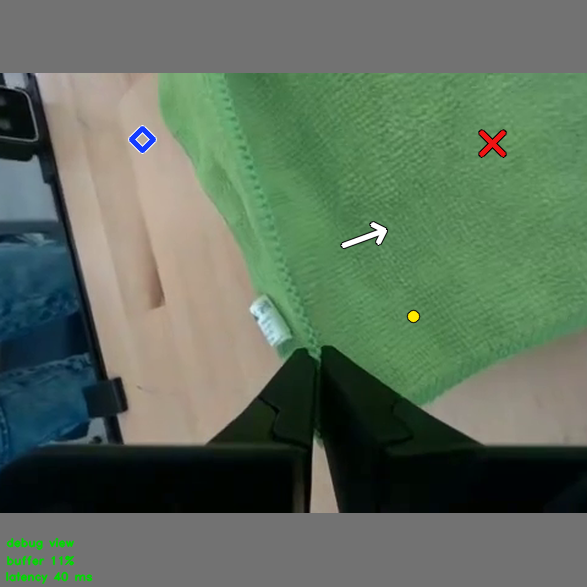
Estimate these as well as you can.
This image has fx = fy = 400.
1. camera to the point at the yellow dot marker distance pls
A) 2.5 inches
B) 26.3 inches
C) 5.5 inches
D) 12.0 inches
C
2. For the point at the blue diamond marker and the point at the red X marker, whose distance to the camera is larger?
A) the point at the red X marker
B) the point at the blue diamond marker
B
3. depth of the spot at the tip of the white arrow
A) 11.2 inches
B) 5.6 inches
B
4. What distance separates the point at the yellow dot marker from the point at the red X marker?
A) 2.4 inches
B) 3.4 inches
A
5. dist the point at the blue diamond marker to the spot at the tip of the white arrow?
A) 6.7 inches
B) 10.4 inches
A
